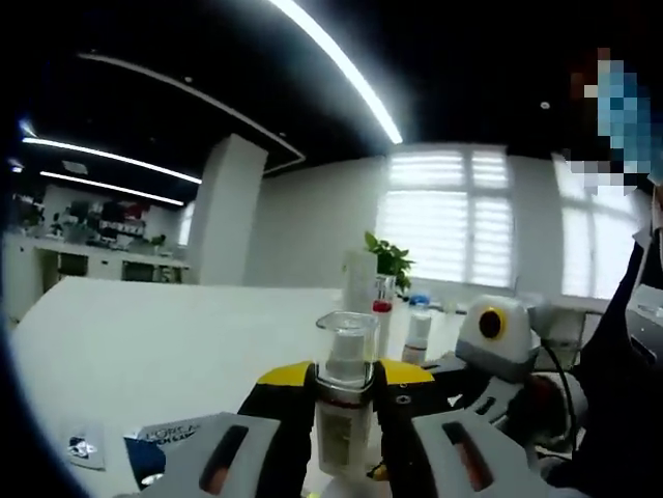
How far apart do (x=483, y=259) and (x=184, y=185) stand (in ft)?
20.215

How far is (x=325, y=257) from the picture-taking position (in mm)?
3107

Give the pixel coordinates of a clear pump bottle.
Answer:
(346,400)

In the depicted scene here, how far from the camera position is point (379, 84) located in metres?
1.764

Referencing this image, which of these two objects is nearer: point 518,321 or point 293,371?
point 293,371

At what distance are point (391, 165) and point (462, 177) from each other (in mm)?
1000

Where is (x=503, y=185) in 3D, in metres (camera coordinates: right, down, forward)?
(1.998, -0.955, 2.037)

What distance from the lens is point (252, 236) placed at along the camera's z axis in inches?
155.44

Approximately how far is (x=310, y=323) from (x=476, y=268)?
2.241 metres

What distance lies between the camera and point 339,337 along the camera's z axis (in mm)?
92

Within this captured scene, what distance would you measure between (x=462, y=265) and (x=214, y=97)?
3544 mm

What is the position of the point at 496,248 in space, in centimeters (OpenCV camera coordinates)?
(177.6, -16.6, 206.3)

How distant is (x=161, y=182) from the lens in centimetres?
381.1

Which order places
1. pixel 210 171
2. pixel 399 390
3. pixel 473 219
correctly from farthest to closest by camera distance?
1. pixel 210 171
2. pixel 473 219
3. pixel 399 390

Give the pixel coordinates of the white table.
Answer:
[155, 342]

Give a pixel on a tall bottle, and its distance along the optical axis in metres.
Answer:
(363, 291), 0.215 metres

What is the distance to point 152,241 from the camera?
3.272 meters

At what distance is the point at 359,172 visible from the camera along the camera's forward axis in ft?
9.860

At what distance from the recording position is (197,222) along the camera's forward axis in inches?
99.67
